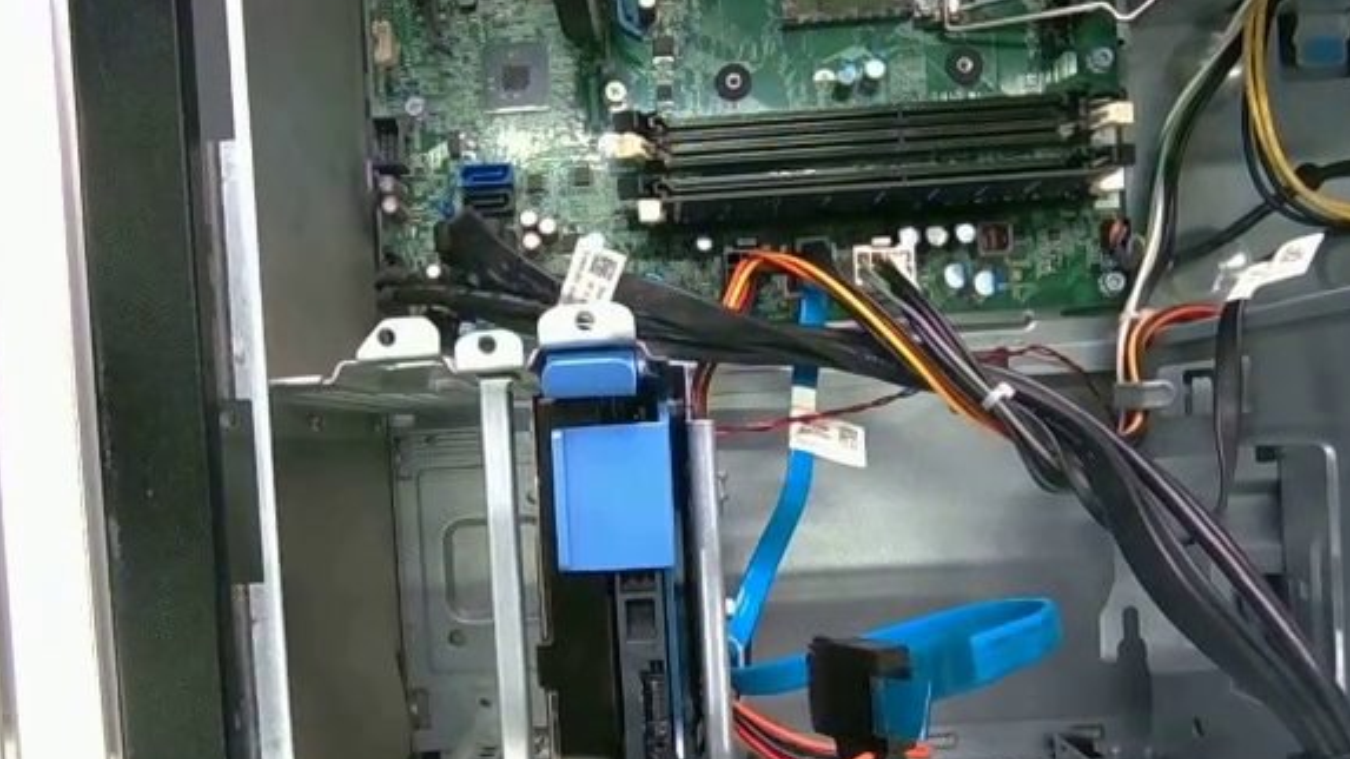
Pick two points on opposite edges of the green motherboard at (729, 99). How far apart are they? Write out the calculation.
Physical span: about 23.7 cm
Edges: (371, 99), (1110, 99)
Span in pixels = 1110 - 371 = 739 px
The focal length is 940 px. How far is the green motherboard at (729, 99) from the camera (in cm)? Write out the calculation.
Distance from the camera = focal length * physical span / span in pixels = 940 * 23.7 / 739 = 30.1 cm
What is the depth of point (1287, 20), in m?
0.306
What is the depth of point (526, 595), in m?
0.175
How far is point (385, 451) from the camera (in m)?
0.320
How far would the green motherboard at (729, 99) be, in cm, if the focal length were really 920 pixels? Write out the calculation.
Distance from the camera = focal length * physical span / span in pixels = 920 * 23.7 / 739 = 29.5 cm
